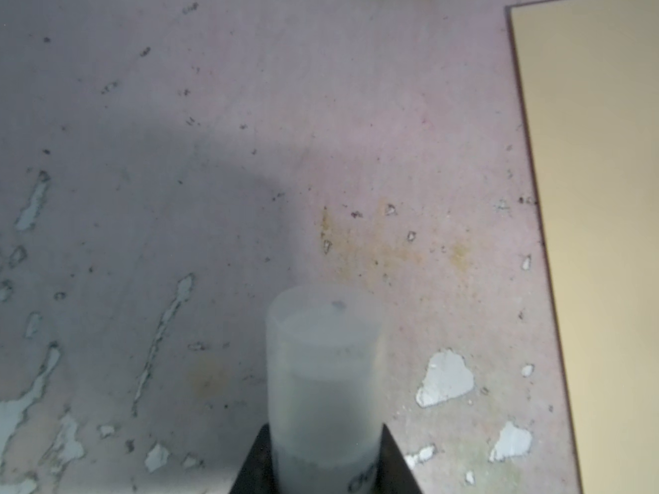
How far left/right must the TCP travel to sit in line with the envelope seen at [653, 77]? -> Right by 0.120 m
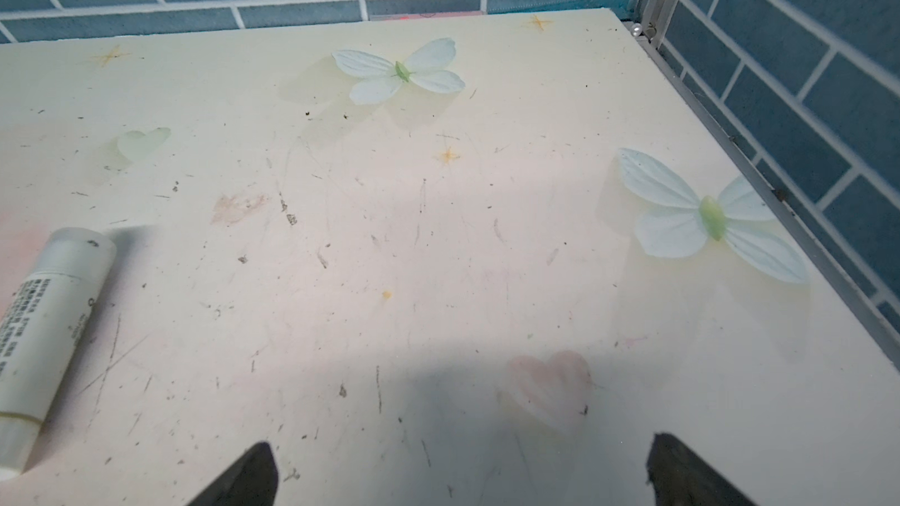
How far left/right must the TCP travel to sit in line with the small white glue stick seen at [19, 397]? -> Left by 0.162 m
